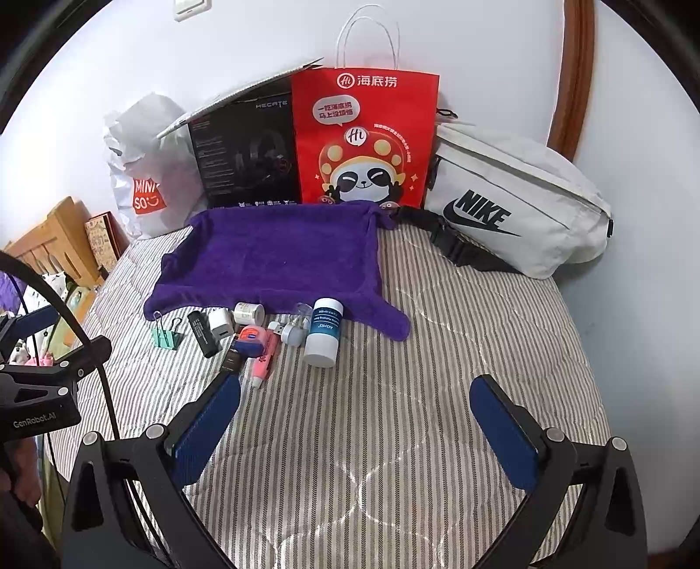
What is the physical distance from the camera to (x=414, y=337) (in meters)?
0.325

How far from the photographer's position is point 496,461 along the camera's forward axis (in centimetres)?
21.8

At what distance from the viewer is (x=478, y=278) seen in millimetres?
395

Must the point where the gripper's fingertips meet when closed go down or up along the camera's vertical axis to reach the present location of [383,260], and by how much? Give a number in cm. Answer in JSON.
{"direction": "up", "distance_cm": 9.4}

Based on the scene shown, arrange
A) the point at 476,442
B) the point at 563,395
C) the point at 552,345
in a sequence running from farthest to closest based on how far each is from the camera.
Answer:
the point at 552,345
the point at 563,395
the point at 476,442

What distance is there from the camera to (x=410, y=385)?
0.284 meters

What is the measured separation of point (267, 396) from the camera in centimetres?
27.3

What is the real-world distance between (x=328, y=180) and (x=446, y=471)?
46.4cm

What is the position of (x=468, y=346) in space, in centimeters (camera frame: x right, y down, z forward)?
(14.2, 6.2, 31.4)

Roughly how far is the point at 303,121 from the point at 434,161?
23.4 centimetres

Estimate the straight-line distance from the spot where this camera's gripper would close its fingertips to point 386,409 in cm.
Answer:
16.2

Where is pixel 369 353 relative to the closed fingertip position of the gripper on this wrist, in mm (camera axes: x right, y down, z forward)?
(15, 29, 181)

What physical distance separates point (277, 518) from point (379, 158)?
0.511 metres

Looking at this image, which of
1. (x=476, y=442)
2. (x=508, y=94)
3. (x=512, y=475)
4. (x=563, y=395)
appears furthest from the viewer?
(x=508, y=94)

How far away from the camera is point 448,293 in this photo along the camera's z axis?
371 millimetres

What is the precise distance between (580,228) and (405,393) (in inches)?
13.54

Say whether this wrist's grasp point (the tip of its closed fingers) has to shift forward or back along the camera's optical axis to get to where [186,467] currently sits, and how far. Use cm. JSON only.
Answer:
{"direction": "back", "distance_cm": 7.1}

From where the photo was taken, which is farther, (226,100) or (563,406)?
(226,100)

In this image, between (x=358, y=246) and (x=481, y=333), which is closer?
(x=481, y=333)

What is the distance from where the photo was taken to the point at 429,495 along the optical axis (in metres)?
0.202

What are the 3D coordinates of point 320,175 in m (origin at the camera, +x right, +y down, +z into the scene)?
(-0.063, -0.214, 0.436)

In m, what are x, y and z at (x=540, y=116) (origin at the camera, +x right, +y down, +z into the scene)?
(0.403, -0.395, 0.380)

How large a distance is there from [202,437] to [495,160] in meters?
0.459

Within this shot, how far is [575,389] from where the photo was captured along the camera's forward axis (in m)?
0.261

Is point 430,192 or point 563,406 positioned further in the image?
point 430,192

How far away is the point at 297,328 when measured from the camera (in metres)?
0.311

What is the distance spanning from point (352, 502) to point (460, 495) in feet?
0.354
